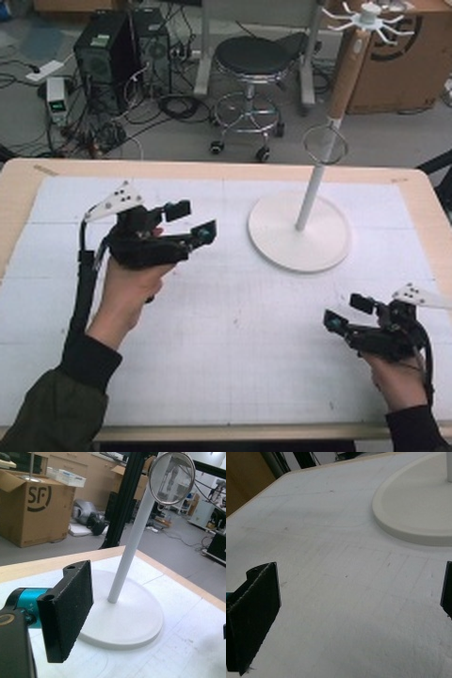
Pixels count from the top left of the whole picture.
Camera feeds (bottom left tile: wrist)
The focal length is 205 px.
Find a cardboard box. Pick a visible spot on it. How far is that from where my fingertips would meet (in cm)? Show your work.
Where the fingertips would meet: pixel (158, 578), depth ≈ 11.4 cm
Cardboard box: pixel (33, 506), depth ≈ 155.1 cm
Ahead = object depth - fingertip depth = 155.1 - 11.4 = 143.7 cm
Right of the fingertips ≈ -83.3 cm
Down from the fingertips ≈ -45.7 cm
Straight-line distance = sqrt(ahead^2 + right^2 + down^2) = sqrt(143.7^2 + (-83.3)^2 + (-45.7)^2) = 172.3 cm
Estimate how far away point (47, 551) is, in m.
1.715
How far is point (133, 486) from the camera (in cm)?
129.8
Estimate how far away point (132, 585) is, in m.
0.464
